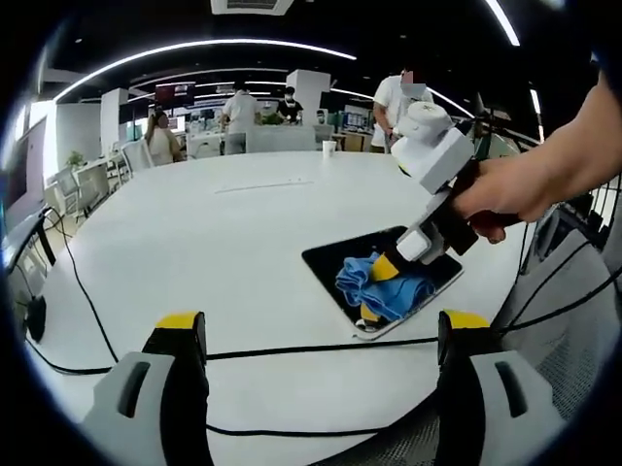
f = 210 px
The distance from the camera to point (377, 138) is 1.6 metres.
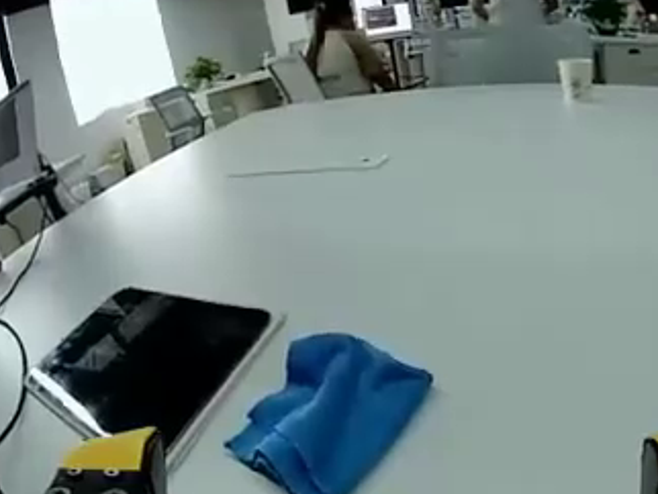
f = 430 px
The distance from the camera to point (131, 99) is 4.6 metres.
